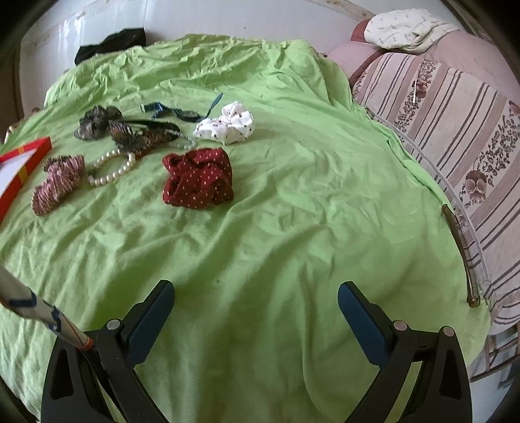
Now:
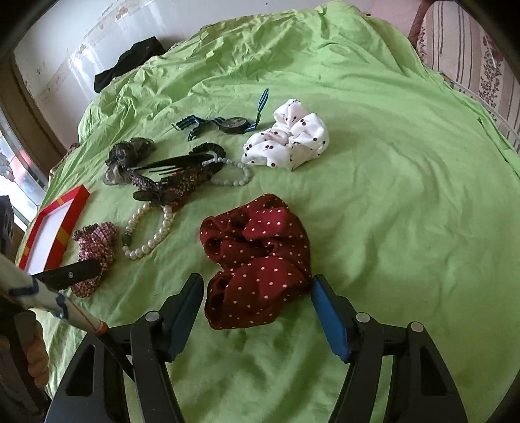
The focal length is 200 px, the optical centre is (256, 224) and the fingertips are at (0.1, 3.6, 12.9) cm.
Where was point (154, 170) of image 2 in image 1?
[131, 125]
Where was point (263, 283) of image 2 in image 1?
[203, 178]
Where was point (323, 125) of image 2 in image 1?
[252, 118]
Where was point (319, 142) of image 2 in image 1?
[247, 128]
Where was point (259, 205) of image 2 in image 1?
[204, 150]
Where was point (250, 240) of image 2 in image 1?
[197, 162]
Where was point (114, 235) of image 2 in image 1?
[82, 168]
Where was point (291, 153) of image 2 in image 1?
[227, 133]
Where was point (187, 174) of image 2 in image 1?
[155, 132]
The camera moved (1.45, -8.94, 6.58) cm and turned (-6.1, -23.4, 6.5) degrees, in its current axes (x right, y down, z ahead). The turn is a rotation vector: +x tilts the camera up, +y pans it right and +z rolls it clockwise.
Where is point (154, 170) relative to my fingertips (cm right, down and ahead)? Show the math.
Same point in image 1: (131, 125)
Lens distortion: too large to triangulate
Depth ~ 18.8 cm
Right of the camera ~ -11.0 cm
Down from the camera ~ -5.7 cm
From the fingertips = (right, down, depth) - fingertips = (-11.0, -5.7, 18.8) - (0.1, 3.6, 12.9) = (-11.1, -9.3, 5.9) cm
Would closing now pinch that exact spot? no
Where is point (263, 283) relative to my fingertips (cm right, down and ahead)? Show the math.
Same point in image 1: (203, 178)
Lens distortion: small
Corrected for the turn = (203, 178) rotated by (6.1, 23.4, -6.5) degrees = (280, 158)
Shift in y = 158 - 283 = -125 px
Pixels from centre = 158 - 224 = -66 px
Depth = (focal length * move down - pixels from centre * move ahead) / shift = (200 * (-8.94) - (-66) * 6.58) / (-125) = (-1788 - (-434.28)) / (-125) = -1353.72 / (-125) = 10.8 cm
Right of the camera ~ 0.4 cm
Down from the camera ~ 3.4 cm
From the fingertips = (right, down, depth) - fingertips = (0.4, 3.4, 10.8) - (0.1, 3.6, 12.9) = (0.3, -0.2, -2.1) cm
Would closing now pinch that exact spot? yes
